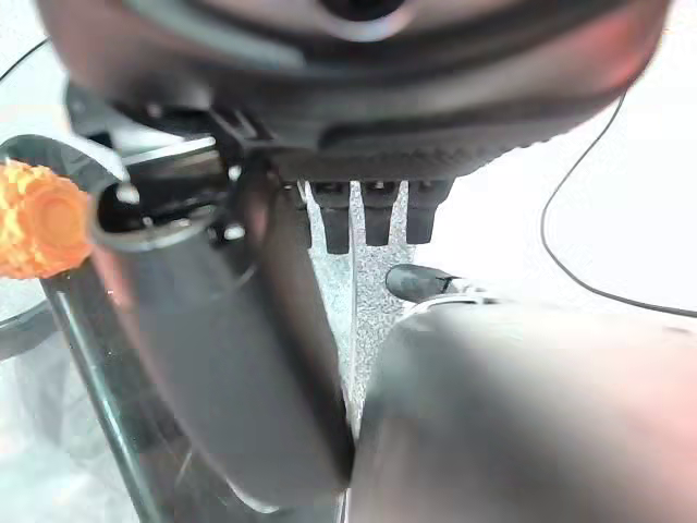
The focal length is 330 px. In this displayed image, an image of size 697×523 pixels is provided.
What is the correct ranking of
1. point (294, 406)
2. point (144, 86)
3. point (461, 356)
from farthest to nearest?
point (461, 356) → point (294, 406) → point (144, 86)

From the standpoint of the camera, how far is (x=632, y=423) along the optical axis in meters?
0.07

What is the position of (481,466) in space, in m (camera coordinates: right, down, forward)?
(0.026, 0.037, 0.062)

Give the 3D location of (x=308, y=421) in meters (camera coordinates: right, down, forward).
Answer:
(-0.008, 0.031, 0.068)

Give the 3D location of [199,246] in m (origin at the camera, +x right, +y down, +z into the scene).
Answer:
(-0.020, -0.003, 0.045)

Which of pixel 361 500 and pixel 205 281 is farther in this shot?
pixel 361 500

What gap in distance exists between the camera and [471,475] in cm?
6.1

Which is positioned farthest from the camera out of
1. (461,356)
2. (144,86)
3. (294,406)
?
(461,356)

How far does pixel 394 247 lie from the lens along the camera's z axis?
2.039ft

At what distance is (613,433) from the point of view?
67 millimetres

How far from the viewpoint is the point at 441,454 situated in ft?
0.22

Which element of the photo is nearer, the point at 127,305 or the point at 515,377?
the point at 127,305

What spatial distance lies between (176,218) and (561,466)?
8.2 cm

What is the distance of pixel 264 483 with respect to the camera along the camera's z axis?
0.248 feet

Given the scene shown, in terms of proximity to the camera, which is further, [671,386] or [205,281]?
[671,386]

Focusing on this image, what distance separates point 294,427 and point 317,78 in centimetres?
6.2

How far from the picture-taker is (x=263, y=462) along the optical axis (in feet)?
0.23

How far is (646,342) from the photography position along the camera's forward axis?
0.09 m

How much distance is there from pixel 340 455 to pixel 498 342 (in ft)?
0.18

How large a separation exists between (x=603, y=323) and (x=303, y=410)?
0.11 metres

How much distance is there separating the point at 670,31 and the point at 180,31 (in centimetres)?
73.6

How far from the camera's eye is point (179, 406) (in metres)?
0.06

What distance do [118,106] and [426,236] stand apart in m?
0.13
